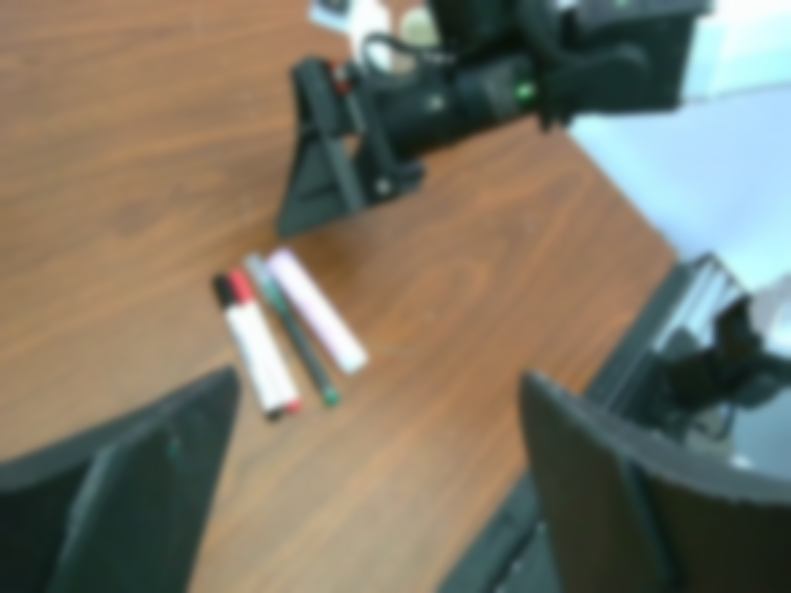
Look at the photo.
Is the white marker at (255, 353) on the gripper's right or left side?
Left

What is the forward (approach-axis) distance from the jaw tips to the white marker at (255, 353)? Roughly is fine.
Approximately 133 mm

